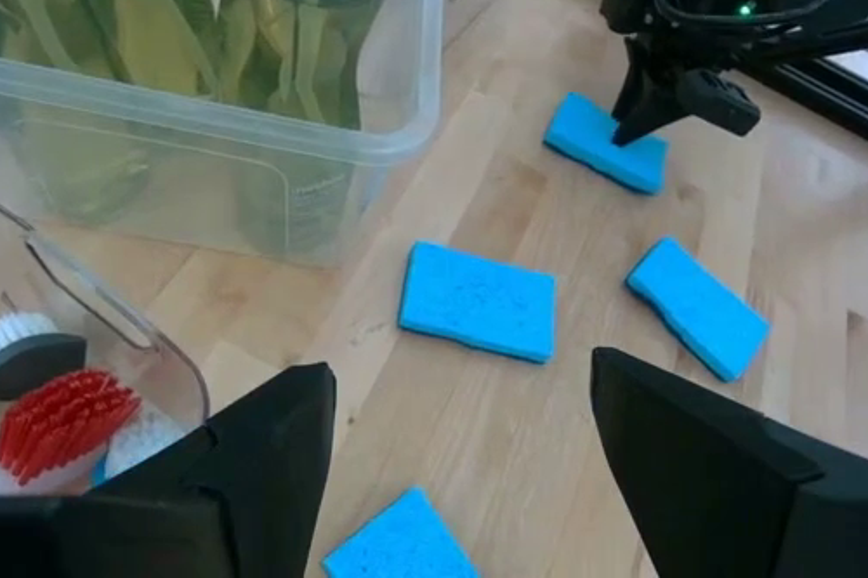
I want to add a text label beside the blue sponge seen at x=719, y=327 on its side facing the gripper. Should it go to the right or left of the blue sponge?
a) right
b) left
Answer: b) left
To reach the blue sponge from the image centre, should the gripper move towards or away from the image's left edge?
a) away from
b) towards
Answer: a) away from
